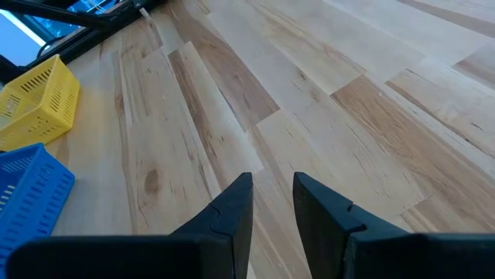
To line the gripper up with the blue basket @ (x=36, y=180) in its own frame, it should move 237 mm left and 77 mm down.
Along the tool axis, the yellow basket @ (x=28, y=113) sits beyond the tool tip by 220 mm.
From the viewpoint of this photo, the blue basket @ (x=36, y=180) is 262 mm away.
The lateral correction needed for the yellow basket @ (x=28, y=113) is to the left.
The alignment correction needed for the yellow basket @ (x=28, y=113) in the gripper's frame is 303 mm left and 26 mm down.
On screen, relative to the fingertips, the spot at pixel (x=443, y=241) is lower.
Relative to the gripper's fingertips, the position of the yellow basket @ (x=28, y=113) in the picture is higher.
